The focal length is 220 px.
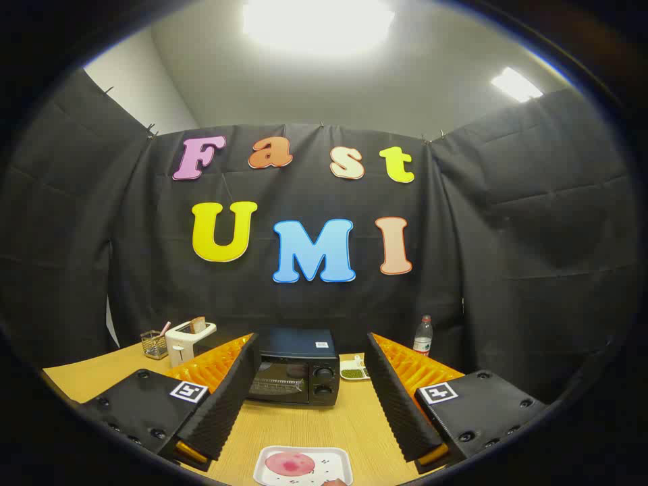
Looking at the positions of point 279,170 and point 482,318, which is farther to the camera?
point 279,170

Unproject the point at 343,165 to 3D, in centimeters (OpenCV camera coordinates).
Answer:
(9.9, -45.0, 103.8)

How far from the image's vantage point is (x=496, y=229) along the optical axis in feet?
2.21

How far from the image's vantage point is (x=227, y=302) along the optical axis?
0.83 meters

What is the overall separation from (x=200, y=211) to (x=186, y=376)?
1.00 m

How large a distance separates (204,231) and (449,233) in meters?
1.12

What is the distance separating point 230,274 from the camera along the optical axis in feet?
2.81

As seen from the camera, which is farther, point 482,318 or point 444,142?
point 444,142

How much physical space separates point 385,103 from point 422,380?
240.2 cm

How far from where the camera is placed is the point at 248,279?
86.2 centimetres

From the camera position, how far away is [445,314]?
2.671ft

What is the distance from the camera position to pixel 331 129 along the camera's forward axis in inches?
43.12

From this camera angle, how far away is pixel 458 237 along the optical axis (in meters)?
0.85

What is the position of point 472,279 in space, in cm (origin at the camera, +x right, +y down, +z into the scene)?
(61.8, 16.8, 73.8)

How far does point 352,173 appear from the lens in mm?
1032

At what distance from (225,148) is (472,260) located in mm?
1359

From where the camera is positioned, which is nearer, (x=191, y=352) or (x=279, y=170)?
(x=191, y=352)

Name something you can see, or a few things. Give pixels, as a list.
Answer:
- table (300, 425)
